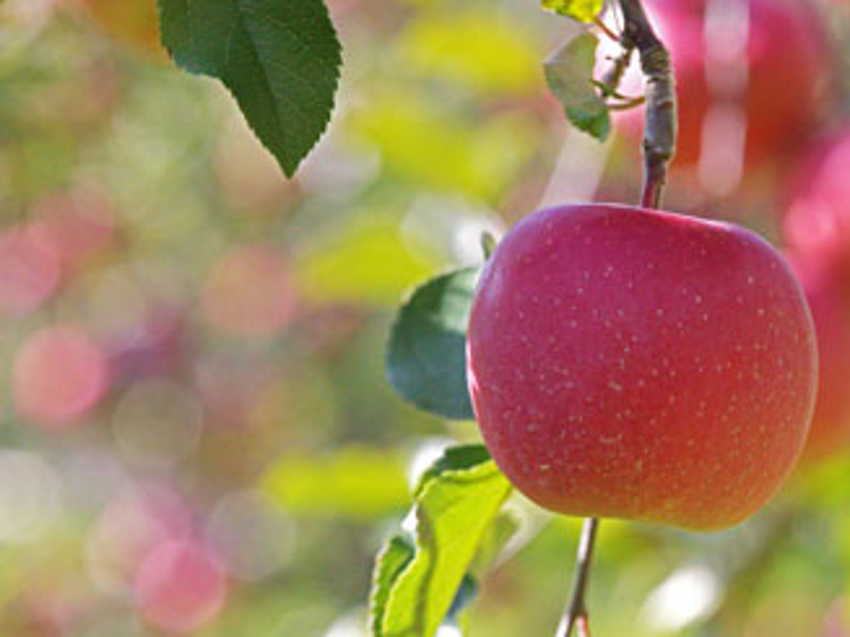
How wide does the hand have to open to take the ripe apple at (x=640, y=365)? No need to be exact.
81 mm
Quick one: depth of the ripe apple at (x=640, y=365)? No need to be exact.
541 mm
